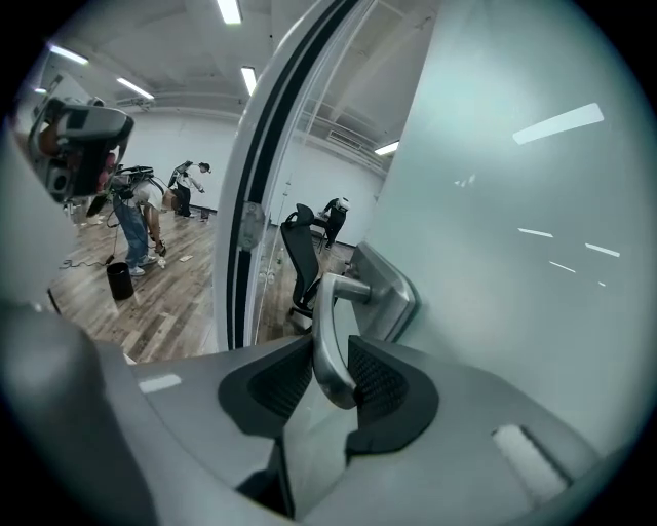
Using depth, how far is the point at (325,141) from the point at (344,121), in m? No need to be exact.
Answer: 0.7
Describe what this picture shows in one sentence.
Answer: A wrist or gripper camera looks at a metal handle on a frosted door, with a wood-floored room beyond where several people are bending over near an office chair and a black bin.
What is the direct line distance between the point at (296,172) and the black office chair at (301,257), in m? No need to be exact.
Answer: 3.4
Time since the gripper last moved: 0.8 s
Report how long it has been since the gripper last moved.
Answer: It has been 0.8 seconds since the gripper last moved.
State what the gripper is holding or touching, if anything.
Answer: The gripper's black jaws are at a silver metal door handle, apparently gripping it.
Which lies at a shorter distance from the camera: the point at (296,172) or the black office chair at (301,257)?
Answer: black office chair at (301,257)
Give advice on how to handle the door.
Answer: Grip the handle firmly and move the door slowly and smoothly, keeping clear of the frame and anyone nearby.
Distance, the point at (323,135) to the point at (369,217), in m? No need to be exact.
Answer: 2.5
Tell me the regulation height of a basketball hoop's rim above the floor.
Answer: 10 feet, or about 3.05 meters.
